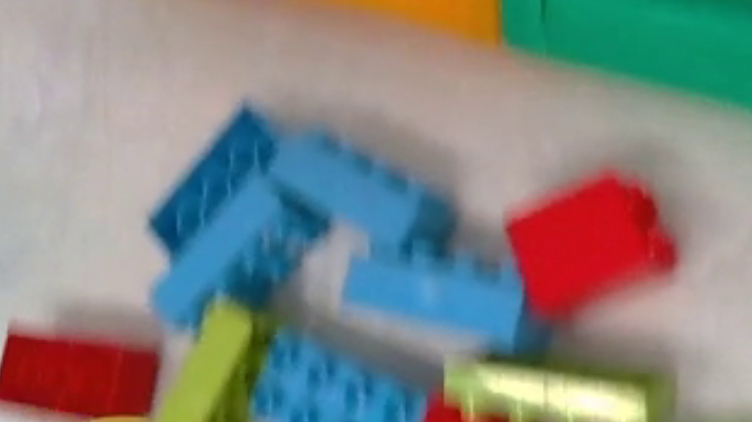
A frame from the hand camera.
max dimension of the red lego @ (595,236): 4.4 cm
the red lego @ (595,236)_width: 3.1 cm
